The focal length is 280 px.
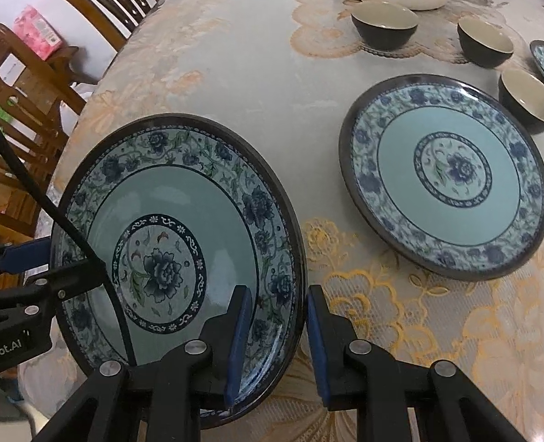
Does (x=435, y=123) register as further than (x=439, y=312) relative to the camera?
Yes

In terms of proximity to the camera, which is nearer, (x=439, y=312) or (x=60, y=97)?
(x=439, y=312)

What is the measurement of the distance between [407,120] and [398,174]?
0.044 meters

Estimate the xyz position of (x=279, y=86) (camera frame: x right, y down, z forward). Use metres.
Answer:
(0.005, -0.107, 0.207)

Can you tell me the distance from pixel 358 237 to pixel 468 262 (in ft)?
0.210

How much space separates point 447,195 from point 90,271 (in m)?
0.211

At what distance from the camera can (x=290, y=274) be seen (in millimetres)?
120

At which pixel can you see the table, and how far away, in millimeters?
[260,64], 223 millimeters

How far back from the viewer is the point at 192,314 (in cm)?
13.6

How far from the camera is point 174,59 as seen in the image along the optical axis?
0.260 metres

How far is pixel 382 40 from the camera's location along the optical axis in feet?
0.610

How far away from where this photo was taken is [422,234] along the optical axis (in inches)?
5.37

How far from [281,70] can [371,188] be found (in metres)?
0.136

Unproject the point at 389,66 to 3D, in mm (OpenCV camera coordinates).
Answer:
(97, -130, 196)

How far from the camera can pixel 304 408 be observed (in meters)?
0.122

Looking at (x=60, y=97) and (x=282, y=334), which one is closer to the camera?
(x=282, y=334)

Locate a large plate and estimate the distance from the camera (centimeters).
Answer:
(182, 243), 14.4 centimeters

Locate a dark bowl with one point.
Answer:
[529, 100]

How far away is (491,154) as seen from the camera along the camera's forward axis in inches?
5.68

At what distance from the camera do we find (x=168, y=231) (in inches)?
5.79
